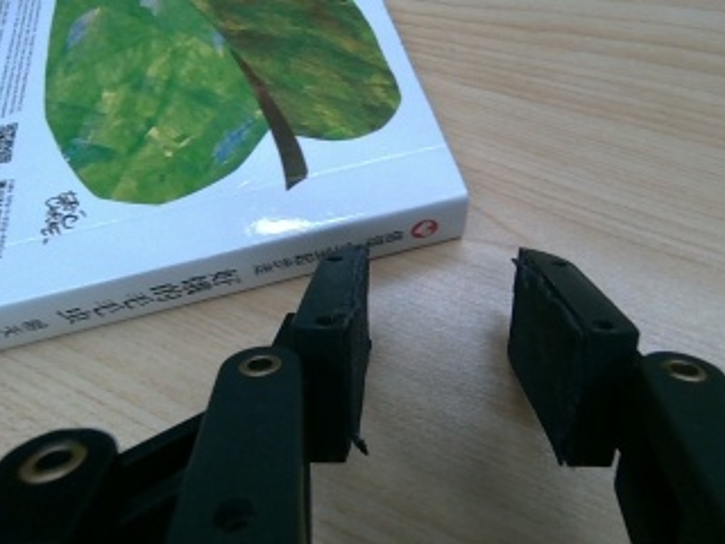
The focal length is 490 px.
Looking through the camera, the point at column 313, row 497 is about 10 centimeters away.
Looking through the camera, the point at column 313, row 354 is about 7 centimeters away.
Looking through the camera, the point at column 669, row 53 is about 15 centimeters away.
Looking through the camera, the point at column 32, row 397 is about 12 centimeters away.
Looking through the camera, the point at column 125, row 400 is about 11 centimeters away.
